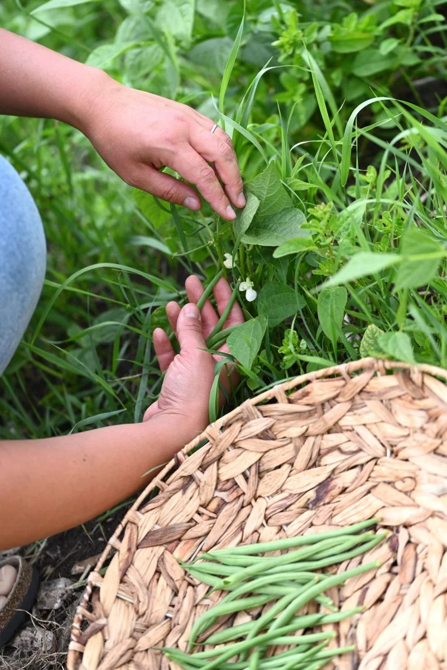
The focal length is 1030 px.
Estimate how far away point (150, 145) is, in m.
0.858
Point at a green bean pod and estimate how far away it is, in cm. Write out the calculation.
Location: (298, 622)
Endpoints: (206, 639), (361, 611)
Apparent size = sqrt((361 - 206)^2 + (639 - 611)^2) = 158 px
Physical size ≈ 11.9 cm
Depth = focal length * physical size / apparent size = 1030 * 11.9 / 158 = 77.6 cm
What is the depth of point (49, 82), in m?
0.937
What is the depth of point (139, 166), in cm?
88.9
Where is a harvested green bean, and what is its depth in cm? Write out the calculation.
Location: (318, 553)
Endpoints: (212, 564), (374, 536)
Apparent size = sqrt((374 - 212)^2 + (564 - 536)^2) = 164 px
Physical size ≈ 12.6 cm
Depth = focal length * physical size / apparent size = 1030 * 12.6 / 164 = 79.1 cm
